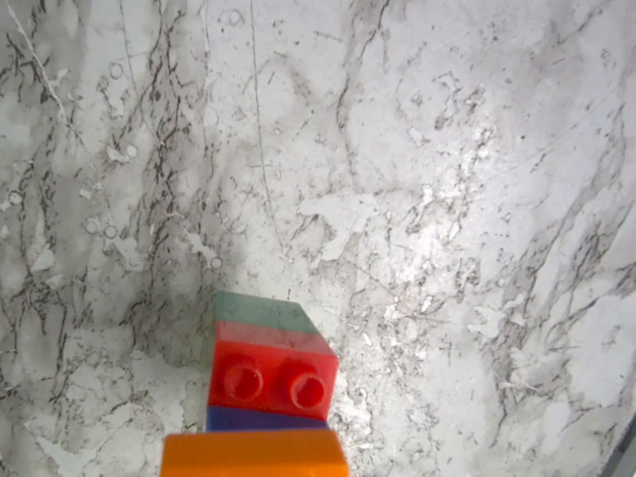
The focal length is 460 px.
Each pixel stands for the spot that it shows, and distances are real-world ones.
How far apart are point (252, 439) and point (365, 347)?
13.9 centimetres

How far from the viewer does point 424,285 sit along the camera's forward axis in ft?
0.716

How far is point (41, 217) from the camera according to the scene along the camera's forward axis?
0.171 meters

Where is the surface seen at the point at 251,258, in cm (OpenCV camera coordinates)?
(-2.9, 0.9, 19.6)

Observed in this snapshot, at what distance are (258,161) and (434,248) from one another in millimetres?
87

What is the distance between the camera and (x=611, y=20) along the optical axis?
0.742ft

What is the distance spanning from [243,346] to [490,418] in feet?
0.566

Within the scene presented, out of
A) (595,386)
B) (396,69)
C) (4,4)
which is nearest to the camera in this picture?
(4,4)

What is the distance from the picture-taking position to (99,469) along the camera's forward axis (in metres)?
0.186

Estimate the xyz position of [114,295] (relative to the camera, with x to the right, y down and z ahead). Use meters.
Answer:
(-0.086, 0.022, 0.181)

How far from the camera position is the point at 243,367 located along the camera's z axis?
10.6 cm

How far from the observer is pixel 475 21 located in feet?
0.690

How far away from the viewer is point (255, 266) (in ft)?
0.644

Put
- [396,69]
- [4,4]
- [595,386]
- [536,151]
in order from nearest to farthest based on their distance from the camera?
[4,4] < [396,69] < [536,151] < [595,386]

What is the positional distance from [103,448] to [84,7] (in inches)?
6.70

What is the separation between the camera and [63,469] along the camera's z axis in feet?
0.596

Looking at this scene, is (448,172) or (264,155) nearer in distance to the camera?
(264,155)

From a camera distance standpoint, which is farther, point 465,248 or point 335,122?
point 465,248

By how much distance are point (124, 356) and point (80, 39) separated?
0.118 metres

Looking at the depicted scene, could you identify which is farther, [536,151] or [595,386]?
[595,386]

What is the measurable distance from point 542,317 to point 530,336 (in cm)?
1.0

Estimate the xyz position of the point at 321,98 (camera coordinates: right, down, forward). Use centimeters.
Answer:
(0.0, -5.2, 19.7)

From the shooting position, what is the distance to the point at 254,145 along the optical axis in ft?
0.627
